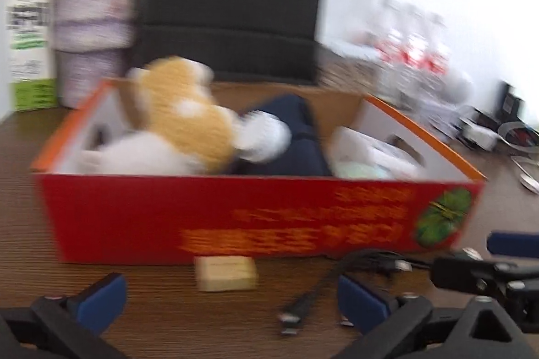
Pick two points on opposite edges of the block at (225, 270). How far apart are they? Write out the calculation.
Real span ≈ 2.3 cm
Edge pixels: (225, 256), (226, 291)
Span in pixels = √((226 − 225)² + (291 − 256)²) = 35 px
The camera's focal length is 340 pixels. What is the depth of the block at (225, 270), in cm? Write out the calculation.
Depth = focal length × real span / span in pixels = 340 × 2.3 / 35 = 22.3 cm
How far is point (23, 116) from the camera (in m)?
0.450
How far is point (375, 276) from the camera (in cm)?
22.8
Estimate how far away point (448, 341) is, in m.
0.063
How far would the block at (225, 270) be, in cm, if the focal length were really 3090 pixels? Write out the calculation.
Depth = focal length × real span / span in pixels = 3090 × 2.3 / 35 = 203.1 cm
